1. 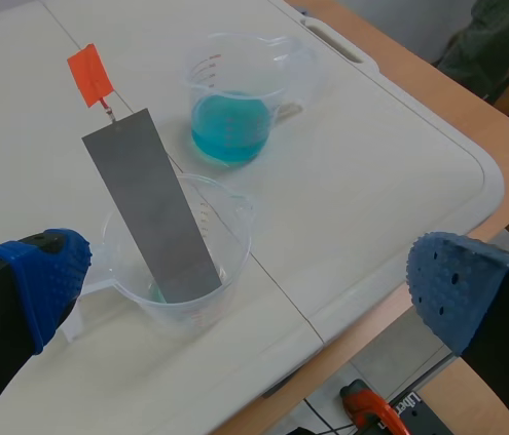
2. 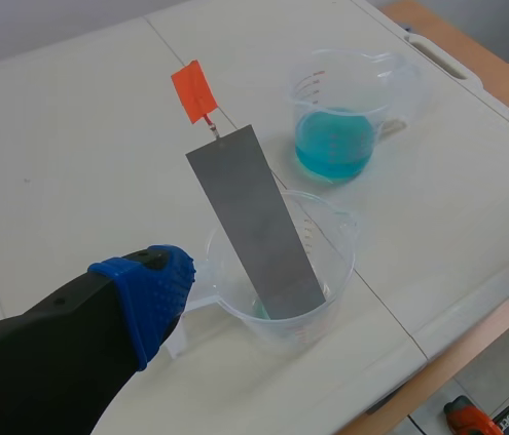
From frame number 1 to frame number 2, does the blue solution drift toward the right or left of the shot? right
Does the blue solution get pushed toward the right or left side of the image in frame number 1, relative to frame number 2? left
